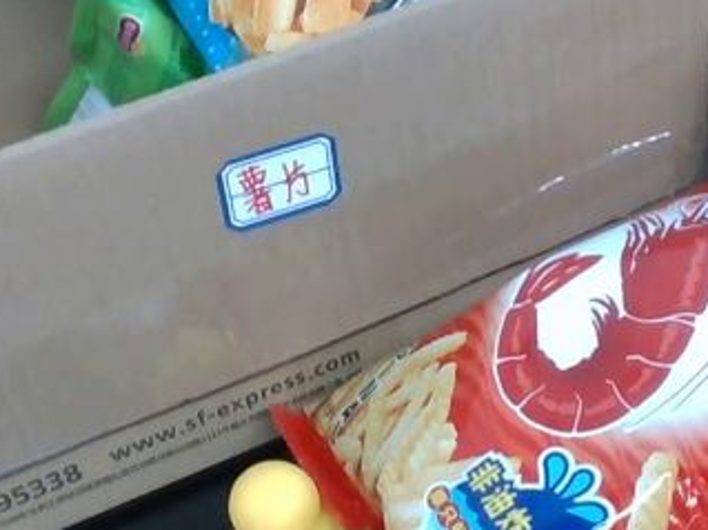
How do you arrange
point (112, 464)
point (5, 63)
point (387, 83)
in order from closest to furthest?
point (387, 83), point (112, 464), point (5, 63)

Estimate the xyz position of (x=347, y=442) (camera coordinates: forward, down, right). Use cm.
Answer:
(43.0, 5.8, -0.2)

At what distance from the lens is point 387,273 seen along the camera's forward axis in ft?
1.507

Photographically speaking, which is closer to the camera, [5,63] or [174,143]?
[174,143]

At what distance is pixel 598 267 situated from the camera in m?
0.403

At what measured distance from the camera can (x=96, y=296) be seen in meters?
0.416

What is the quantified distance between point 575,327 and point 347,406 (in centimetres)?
9.0

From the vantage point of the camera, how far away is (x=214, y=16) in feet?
1.628

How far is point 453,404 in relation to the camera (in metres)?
0.394

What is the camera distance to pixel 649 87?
1.515 ft

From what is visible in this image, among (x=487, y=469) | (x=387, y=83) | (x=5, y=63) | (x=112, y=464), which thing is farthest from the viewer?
(x=5, y=63)

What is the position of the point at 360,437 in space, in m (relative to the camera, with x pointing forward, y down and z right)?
(0.423, 0.055, 0.002)

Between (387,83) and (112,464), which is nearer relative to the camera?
(387,83)

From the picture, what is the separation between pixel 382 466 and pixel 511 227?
114mm

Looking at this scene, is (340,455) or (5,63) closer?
(340,455)

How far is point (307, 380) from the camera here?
0.478 m

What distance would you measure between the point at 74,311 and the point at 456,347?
118mm

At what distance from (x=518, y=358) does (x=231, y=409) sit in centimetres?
12.3

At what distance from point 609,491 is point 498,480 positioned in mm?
31

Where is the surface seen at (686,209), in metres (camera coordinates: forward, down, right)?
(0.429, -0.018, 0.106)

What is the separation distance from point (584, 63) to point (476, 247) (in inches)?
2.85

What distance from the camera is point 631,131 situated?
471 mm

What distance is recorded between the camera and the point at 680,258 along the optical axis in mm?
400
